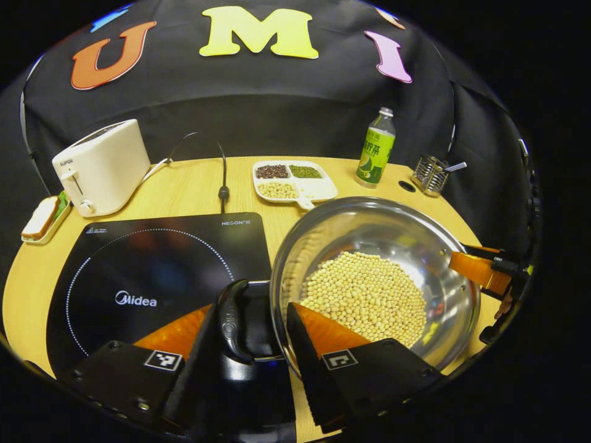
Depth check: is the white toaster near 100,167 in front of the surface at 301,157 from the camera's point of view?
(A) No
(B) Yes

B

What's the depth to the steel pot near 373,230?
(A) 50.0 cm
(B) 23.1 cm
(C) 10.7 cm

B

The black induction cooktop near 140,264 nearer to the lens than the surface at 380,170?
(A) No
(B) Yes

B

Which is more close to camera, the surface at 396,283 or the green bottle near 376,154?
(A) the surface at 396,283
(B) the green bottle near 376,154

A

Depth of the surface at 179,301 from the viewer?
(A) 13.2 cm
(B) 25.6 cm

A

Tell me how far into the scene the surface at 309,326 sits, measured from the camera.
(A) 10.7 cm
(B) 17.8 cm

A

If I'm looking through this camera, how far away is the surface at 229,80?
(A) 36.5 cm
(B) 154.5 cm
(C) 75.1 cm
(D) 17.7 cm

A

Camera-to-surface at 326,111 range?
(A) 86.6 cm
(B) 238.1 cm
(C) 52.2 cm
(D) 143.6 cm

C

